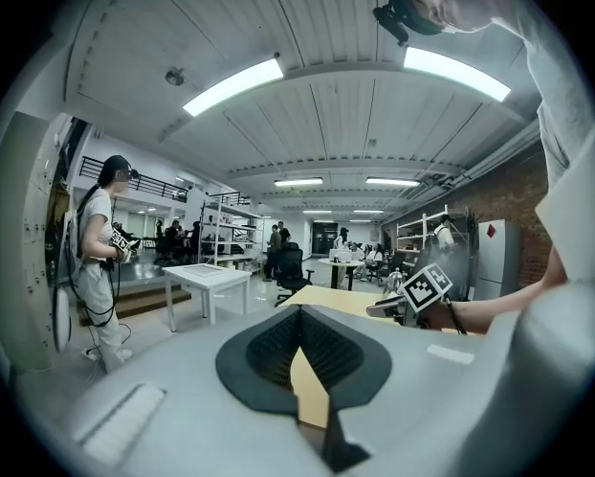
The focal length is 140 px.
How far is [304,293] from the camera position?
1.007 m

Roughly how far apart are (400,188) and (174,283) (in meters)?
5.870

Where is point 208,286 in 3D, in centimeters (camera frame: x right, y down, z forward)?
(-66.8, 36.6, 94.7)

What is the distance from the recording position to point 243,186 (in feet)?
13.482

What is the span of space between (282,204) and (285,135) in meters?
3.080

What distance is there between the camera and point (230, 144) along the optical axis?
2.201 m

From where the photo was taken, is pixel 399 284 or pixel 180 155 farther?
pixel 180 155

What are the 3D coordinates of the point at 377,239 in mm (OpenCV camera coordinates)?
(2989, 65, 4990)

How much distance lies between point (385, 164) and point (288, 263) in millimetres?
2684

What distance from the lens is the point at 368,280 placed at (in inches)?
160.39

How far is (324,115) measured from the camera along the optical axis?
5.152 ft

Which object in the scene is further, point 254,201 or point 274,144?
point 254,201

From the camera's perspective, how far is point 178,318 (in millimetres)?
1407

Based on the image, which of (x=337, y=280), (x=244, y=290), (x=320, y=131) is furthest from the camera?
(x=337, y=280)

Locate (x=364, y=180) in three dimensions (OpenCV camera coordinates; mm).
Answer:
(1799, -1535, 3464)

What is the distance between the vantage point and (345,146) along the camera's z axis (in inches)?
86.39

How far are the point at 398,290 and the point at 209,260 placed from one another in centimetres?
332.2

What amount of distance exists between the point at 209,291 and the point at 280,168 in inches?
111.50

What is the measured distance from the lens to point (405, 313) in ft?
0.792

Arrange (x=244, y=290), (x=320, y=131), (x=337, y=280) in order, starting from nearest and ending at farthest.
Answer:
(x=244, y=290), (x=320, y=131), (x=337, y=280)

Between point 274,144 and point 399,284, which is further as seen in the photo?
point 274,144

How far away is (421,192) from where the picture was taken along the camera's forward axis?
2898mm

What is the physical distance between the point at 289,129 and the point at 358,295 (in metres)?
2.372
